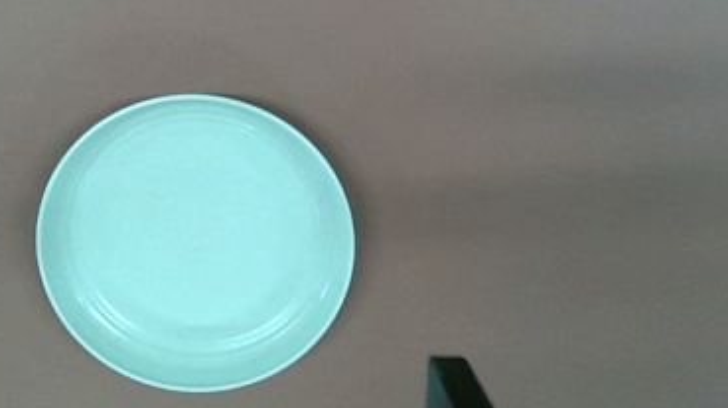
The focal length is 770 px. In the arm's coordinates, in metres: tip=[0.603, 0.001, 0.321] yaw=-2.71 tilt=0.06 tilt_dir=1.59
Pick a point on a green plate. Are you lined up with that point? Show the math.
Green plate: pixel (198, 241)
Where the gripper would land: (251, 108)
Offset right in the image ≈ -0.036 m
Offset up in the image ≈ -0.092 m
Image right, in the arm's axes = (cos(yaw), sin(yaw)) = (cos(-2.71), sin(-2.71)) = (-0.908, -0.418)
Image up, in the arm's axes = (-sin(yaw), cos(yaw)) = (0.418, -0.908)
Move = offset right · image right + offset up · image up = -0.036 · (-0.908, -0.418) + (-0.092) · (0.418, -0.908) = (-0.006, 0.099) m
New position = tip + move = (0.603, 0.001) + (-0.006, 0.099) = (0.597, 0.100) m
Length of the move = √((-0.006)² + 0.099²) = 0.099 m
Lined up (within 0.02 m)? 0.099 ≥ 0.02, so no
